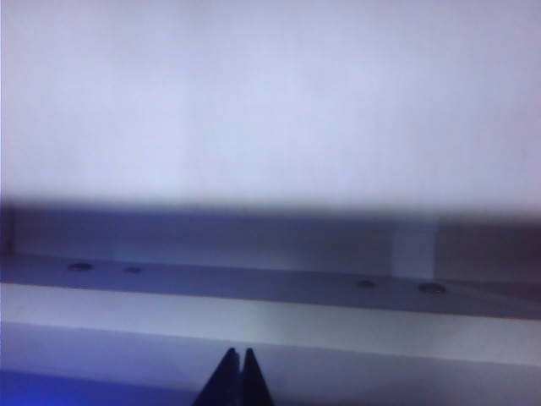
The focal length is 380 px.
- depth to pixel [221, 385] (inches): 3
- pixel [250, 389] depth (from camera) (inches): 3
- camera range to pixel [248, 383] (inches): 3
